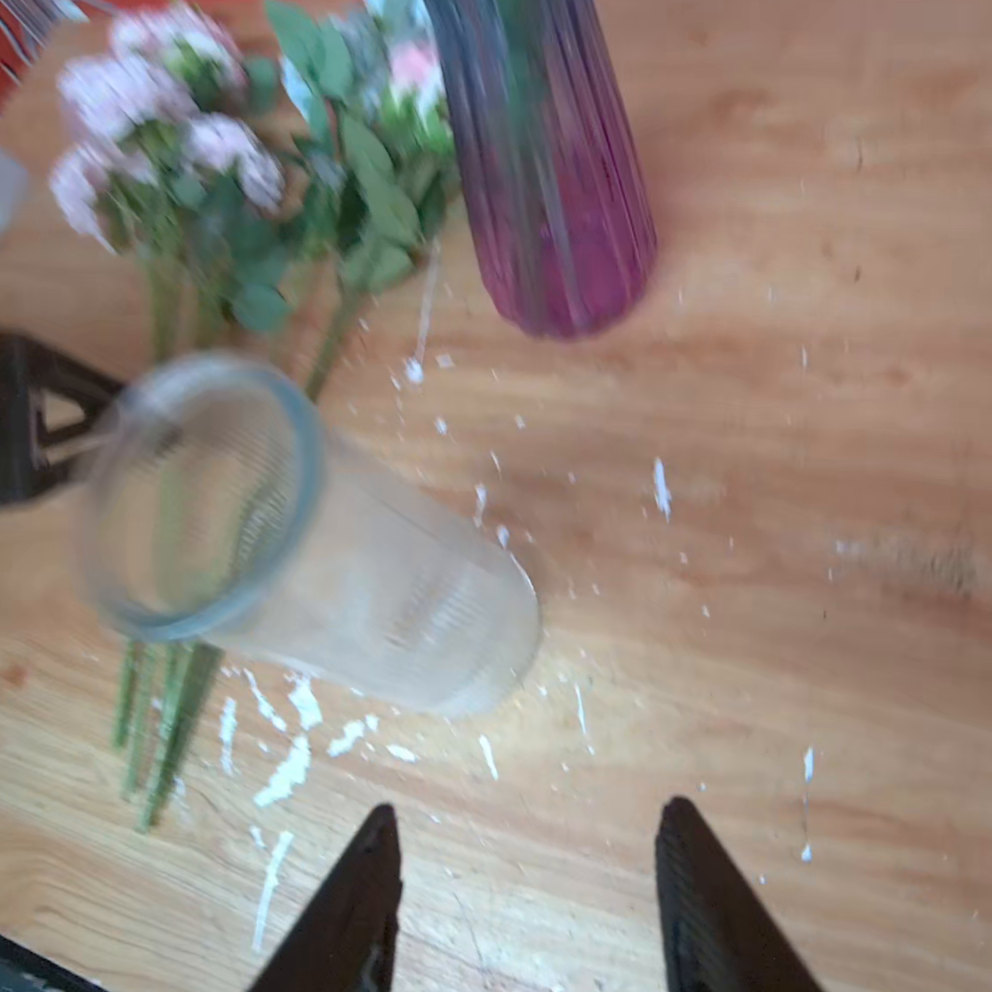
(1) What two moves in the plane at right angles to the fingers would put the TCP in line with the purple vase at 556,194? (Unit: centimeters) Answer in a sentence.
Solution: To face the purple vase at 556,194 head-on, the hand should translate 1.5 centimeters right and 7.7 centimeters up.
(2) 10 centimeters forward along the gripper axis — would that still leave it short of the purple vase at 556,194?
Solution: Yes
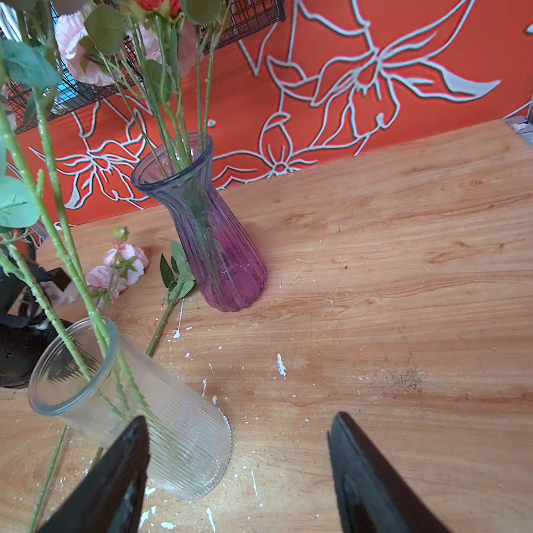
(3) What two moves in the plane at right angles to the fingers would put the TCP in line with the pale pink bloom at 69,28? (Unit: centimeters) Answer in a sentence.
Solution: To face the pale pink bloom at 69,28 head-on, the hand should translate 17.7 centimeters left and 14.8 centimeters up.
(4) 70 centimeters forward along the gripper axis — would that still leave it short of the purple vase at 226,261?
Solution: No
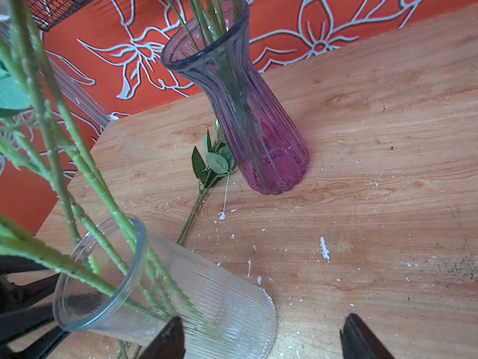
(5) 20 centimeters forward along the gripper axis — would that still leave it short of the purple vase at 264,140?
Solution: Yes
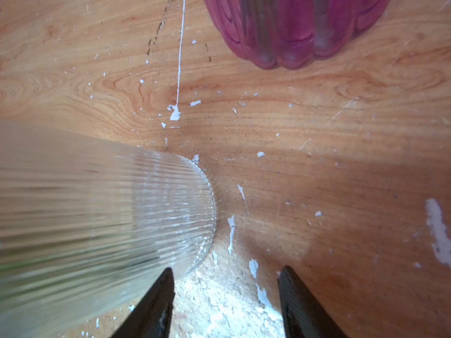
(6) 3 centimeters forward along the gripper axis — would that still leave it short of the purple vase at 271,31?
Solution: Yes
